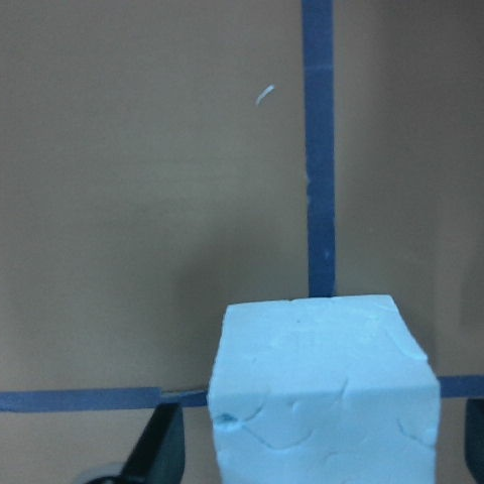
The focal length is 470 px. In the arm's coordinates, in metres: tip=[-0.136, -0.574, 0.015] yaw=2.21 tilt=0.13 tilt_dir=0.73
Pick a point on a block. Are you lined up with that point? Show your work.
Block: at (324, 392)
Spot straight below the gripper: (316, 374)
Gap right in the picture ≈ -0.002 m
Gap up in the picture ≈ 0.030 m (measured parallel to the ground, though from here the point appears below the landing spot)
Picture right, in the arm's axes = (cos(yaw), sin(yaw)) = (cos(2.21), sin(2.21)) = (-0.597, 0.803)
Picture up, in the arm's axes = (-sin(yaw), cos(yaw)) = (-0.803, -0.597)
Move = gap right × picture right + gap up × picture up = -0.002 × (-0.597, 0.803) + 0.030 × (-0.803, -0.597) = (-0.023, -0.020) m
New position = tip + move = (-0.136, -0.574) + (-0.023, -0.020) = (-0.159, -0.594) m
Distance to move = √((-0.023)² + (-0.020)²) = 0.030 m
Lined up (within 0.02 m)? 0.030 ≥ 0.02, so no
